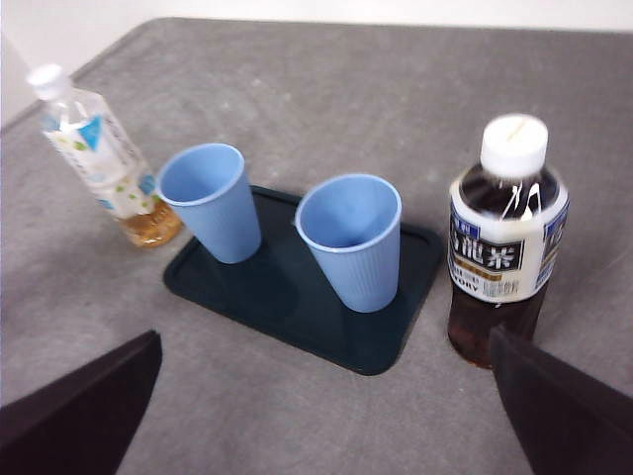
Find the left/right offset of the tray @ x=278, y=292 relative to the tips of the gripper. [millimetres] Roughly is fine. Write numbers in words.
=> left by forty-five millimetres
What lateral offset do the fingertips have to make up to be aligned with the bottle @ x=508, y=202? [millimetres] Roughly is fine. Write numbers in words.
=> right by ninety-nine millimetres
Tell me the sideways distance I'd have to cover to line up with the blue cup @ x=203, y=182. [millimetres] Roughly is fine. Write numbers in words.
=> left by one hundred twenty-three millimetres
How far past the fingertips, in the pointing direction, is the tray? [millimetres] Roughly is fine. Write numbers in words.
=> two hundred eighty-one millimetres
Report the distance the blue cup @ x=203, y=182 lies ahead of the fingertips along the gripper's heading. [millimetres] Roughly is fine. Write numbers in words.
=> three hundred thirty-eight millimetres
